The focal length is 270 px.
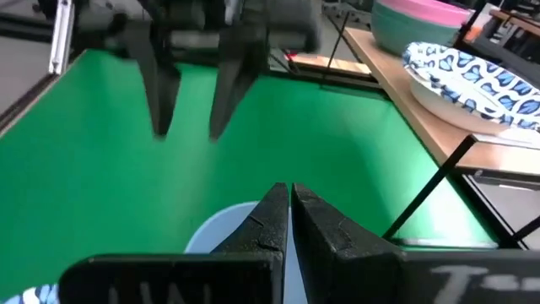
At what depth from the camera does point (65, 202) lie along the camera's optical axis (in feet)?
1.026

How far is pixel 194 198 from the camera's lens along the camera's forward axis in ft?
1.160

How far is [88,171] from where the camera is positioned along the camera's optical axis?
1.155 ft

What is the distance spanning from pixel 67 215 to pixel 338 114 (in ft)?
1.646

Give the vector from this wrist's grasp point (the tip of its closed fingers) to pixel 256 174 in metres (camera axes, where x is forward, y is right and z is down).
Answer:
(0.301, -0.030, 0.015)

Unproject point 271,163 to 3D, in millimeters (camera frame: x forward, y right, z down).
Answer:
(435, 3, 18)

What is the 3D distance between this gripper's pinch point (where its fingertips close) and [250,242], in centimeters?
4.9

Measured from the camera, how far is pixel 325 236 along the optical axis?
6.7 cm

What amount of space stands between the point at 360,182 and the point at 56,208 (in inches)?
16.18

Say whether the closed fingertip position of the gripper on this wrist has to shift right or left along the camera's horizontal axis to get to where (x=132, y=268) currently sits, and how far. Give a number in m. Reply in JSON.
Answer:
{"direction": "left", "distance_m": 0.028}

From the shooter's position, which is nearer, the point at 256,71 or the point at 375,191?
the point at 256,71

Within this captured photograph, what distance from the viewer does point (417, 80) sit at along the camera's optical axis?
313 millimetres

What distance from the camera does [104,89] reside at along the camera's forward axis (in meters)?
0.493

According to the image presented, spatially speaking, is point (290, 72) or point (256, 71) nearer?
point (256, 71)

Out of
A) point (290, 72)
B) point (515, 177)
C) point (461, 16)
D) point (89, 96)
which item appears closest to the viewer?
point (515, 177)

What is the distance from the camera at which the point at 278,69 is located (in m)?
0.667

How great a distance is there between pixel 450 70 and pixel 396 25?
110 mm

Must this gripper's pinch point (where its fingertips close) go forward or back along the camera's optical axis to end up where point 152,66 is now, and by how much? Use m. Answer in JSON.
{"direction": "forward", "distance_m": 0.096}

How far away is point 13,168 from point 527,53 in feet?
13.145

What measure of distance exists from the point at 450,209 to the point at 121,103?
0.574 m

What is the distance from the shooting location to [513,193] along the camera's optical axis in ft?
1.582

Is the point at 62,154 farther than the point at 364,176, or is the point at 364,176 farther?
the point at 364,176

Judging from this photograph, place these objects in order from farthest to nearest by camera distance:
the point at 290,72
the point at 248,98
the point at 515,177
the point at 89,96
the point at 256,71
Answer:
1. the point at 290,72
2. the point at 248,98
3. the point at 89,96
4. the point at 515,177
5. the point at 256,71

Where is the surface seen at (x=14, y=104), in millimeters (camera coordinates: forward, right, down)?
(418, -390, -73)

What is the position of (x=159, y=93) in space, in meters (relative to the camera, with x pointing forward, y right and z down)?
(0.210, -0.084, -0.045)

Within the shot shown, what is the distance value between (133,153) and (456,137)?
41.4 cm

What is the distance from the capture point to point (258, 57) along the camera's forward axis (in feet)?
0.680
